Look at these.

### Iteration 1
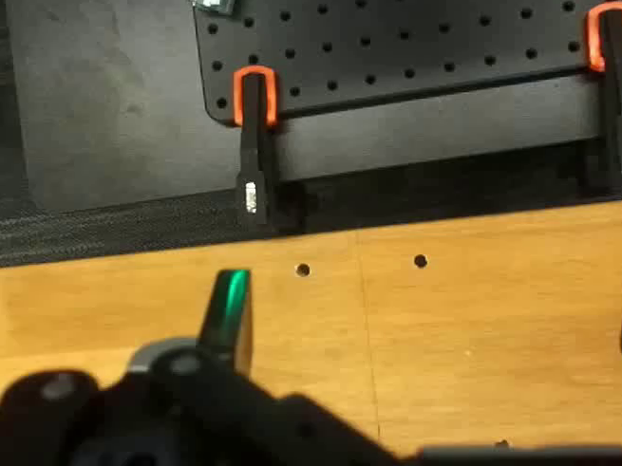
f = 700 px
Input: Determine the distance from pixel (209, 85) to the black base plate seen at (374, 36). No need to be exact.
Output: About 12 cm.
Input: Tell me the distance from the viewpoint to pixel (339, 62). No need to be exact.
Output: About 46 cm.
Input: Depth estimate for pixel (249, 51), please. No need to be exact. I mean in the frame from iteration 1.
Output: About 47 cm.
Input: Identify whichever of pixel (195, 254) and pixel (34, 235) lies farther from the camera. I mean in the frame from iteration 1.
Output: Pixel (34, 235).

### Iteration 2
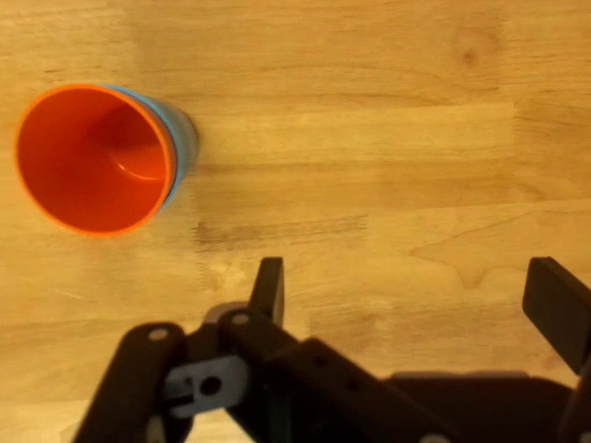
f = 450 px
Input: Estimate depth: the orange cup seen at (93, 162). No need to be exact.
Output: About 30 cm.
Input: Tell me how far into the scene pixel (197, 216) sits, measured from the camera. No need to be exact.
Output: About 35 cm.
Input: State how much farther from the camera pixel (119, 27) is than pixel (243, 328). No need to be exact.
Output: About 20 cm.
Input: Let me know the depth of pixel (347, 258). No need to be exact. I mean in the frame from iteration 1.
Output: About 48 cm.
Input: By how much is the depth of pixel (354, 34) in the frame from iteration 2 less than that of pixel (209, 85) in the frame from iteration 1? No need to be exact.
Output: 17 cm.
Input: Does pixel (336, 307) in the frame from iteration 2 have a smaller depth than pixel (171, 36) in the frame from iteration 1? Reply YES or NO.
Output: YES.
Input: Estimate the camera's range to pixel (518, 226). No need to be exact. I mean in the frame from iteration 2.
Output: About 34 cm.
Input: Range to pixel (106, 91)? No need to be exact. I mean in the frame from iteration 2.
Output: About 23 cm.
